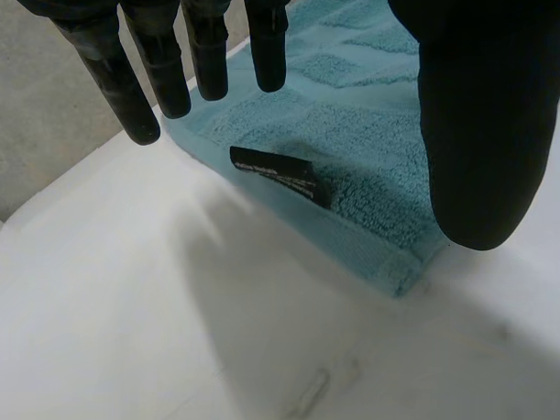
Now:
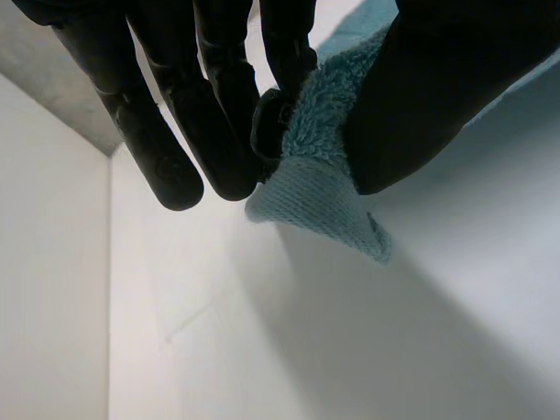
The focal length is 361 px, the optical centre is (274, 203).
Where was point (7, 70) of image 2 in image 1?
out of view
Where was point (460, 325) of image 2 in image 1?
out of view
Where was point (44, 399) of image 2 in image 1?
out of view
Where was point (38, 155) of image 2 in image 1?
out of view
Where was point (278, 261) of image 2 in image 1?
out of view
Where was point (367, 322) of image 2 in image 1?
out of view
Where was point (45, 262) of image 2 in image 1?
out of view
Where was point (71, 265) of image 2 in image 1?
out of view
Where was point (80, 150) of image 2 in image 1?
out of view
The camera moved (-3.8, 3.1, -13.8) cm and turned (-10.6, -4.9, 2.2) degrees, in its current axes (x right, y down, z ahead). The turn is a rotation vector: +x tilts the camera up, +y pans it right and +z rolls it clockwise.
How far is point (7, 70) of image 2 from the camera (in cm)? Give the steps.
Match in image 1: out of view, so can't triangulate
Depth ≈ 60.2 cm
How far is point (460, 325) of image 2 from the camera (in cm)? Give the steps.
Match in image 1: out of view, so can't triangulate
Depth ≈ 16.8 cm
